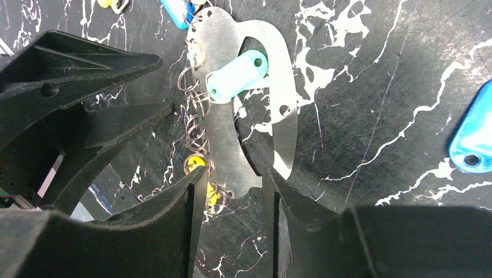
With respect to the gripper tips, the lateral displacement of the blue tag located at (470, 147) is 4.7 inches right.
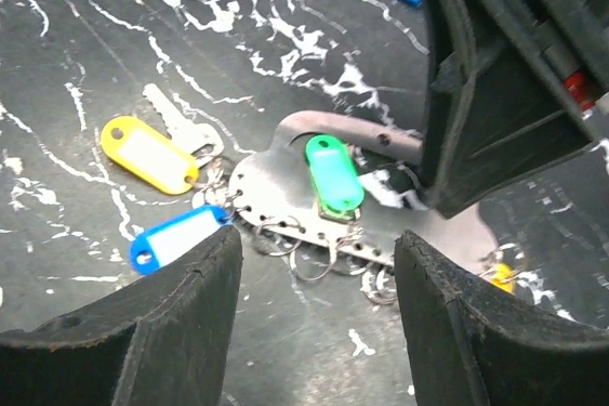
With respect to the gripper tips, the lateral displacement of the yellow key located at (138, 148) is 3.4 inches left.
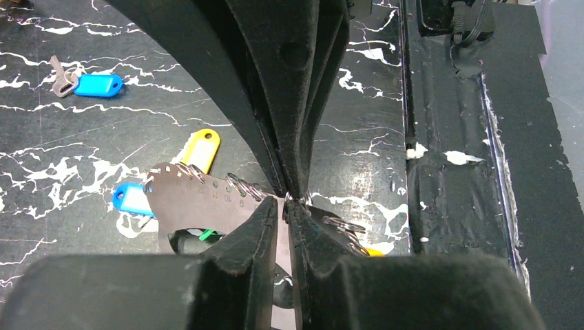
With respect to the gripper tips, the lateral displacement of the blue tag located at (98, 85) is 6.5 inches left.
